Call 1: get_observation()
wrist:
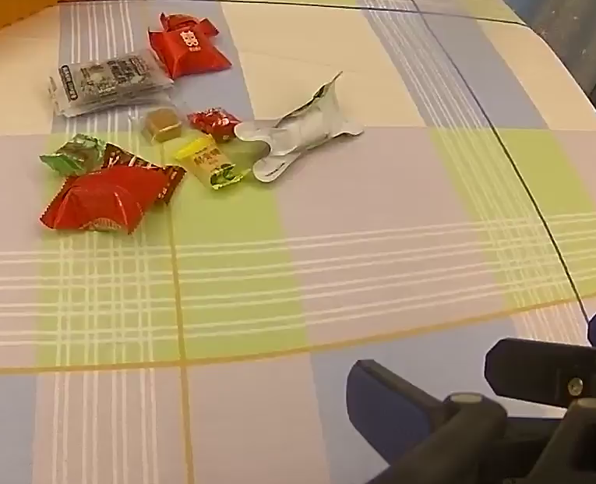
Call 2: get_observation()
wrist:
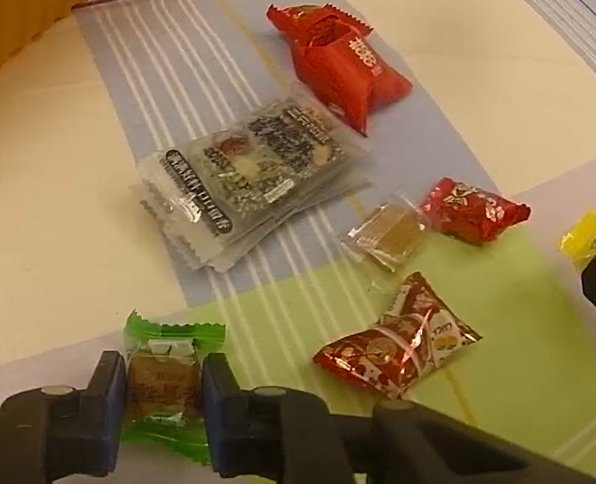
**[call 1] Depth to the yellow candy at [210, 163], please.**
14.6 inches

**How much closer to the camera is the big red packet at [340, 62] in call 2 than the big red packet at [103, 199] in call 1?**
3.2 inches

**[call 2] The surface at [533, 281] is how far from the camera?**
8.9 inches

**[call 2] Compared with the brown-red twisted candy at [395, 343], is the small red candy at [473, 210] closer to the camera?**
no

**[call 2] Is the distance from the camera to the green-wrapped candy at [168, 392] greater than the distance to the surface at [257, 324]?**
no

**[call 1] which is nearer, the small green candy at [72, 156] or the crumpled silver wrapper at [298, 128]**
the small green candy

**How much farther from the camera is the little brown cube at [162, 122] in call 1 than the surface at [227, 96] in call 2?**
5.5 inches

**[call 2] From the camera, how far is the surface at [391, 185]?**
9.3 inches

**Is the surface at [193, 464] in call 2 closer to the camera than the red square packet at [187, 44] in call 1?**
yes

